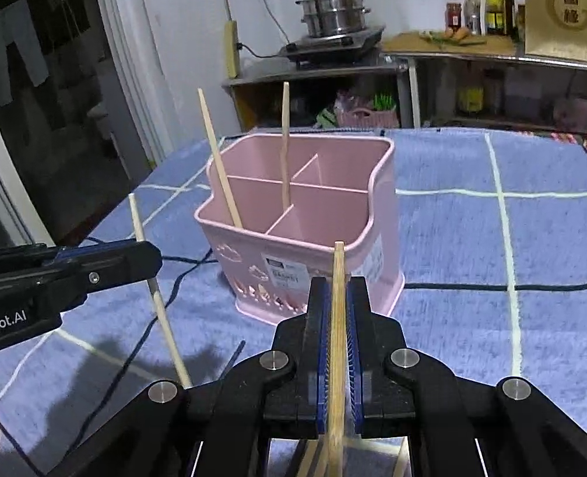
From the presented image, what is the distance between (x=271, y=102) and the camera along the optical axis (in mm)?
1464

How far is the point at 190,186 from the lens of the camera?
1.884 ft

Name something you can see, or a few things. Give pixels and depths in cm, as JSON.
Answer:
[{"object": "basket", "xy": [383, 215], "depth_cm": 24.5}]

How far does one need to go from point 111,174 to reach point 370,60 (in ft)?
7.62

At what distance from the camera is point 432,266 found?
324 mm

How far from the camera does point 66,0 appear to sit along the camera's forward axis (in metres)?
2.04

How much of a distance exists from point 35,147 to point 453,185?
3.34m

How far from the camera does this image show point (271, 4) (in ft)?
4.73

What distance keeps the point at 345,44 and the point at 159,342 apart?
1.10 metres

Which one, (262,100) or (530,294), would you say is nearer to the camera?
(530,294)

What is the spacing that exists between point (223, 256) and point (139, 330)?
0.463 ft

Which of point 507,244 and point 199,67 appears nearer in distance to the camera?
point 507,244

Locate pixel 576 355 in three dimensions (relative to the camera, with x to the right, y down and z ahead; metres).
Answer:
(0.211, 0.099, 0.202)

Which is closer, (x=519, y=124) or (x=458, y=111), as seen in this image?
(x=519, y=124)

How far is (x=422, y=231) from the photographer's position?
0.37 meters

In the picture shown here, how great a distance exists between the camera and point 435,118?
133.3cm

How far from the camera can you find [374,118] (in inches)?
46.37

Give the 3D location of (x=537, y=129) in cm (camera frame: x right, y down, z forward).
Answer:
(95.5, -41.2, 112.3)
